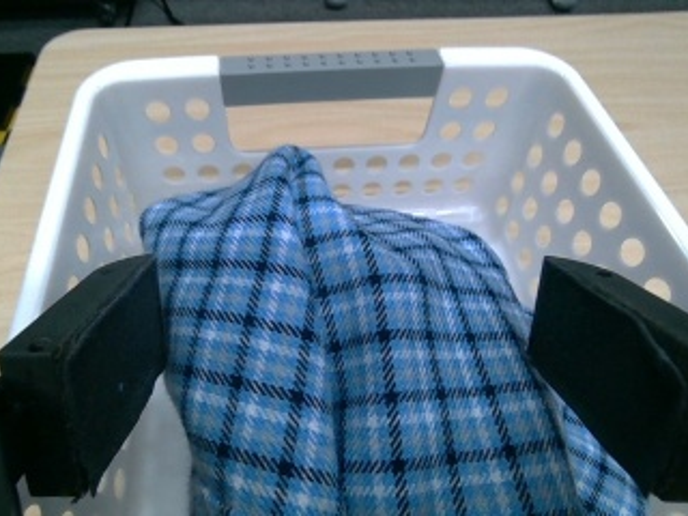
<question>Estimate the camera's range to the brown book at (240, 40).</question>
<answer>I don't see the brown book anywhere in the frame.</answer>
<question>Let me know whether point (416, 222) is farther from the camera than 6cm.</question>
<answer>yes</answer>
<question>Need depth of the blue plaid cloth at (355, 353) from the camera.</question>
<answer>8.6cm</answer>
<question>Locate the white perforated basket and estimate the distance from the camera (cm).</question>
<answer>(97, 102), 14.7cm</answer>
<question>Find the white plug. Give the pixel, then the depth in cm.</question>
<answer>This photo doesn't show any white plug.</answer>
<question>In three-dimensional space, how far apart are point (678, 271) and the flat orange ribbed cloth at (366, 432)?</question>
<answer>There isn't a flat orange ribbed cloth in this view.</answer>
